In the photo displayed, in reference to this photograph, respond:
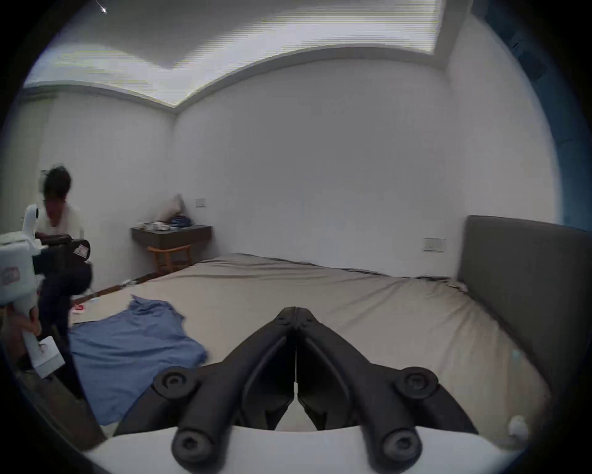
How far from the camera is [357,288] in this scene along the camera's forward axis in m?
0.970

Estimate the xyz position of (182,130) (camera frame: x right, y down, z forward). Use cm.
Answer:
(-151.4, -142.2, 172.9)

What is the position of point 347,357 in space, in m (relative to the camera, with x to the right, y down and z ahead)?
(0.022, 0.051, 0.061)

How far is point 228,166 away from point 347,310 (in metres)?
1.557

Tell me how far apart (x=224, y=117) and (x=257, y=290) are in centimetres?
174.0

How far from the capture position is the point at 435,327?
0.527 meters

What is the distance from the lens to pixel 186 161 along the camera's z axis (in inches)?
68.86

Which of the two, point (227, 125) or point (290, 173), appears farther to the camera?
point (227, 125)

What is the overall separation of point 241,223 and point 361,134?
1258 mm

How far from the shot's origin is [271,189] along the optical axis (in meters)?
1.408

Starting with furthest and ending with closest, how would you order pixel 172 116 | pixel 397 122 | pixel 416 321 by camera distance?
pixel 172 116
pixel 397 122
pixel 416 321

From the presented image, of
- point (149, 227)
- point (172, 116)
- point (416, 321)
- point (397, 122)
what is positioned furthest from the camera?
point (172, 116)

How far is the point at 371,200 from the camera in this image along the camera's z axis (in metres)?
1.149

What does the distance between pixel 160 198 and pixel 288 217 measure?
1849mm

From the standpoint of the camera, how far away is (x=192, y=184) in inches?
69.10

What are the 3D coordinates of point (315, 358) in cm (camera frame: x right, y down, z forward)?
(0.9, 5.8, 7.1)

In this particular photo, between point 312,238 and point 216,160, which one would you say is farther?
point 216,160

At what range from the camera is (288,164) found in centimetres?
132.1

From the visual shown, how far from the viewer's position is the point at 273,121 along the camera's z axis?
1.300 m

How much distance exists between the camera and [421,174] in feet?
3.221

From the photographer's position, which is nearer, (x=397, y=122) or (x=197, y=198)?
(x=397, y=122)

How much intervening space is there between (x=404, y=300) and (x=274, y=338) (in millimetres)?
975

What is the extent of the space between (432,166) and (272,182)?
124.9 centimetres
